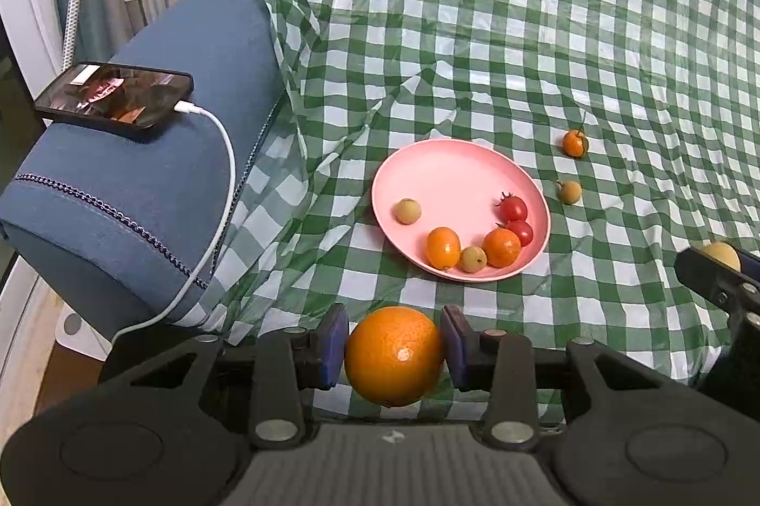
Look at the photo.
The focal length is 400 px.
Taking horizontal pixel position as a number rising toward the right, does the phone score lower than the small tan fruit located at (570,190)? -> yes
If something were placed exactly halfway between the phone and the small tan fruit located at (570,190), would it appear to the left of the phone? -> no
Suppose a half-photo thumbnail must exclude the part of the checked cloth located at (495,2). Which half, right or left, should it show? -> left
Looking from the bottom of the picture upward, is the small tan fruit located at (570,190) seen earlier than the phone? -> yes
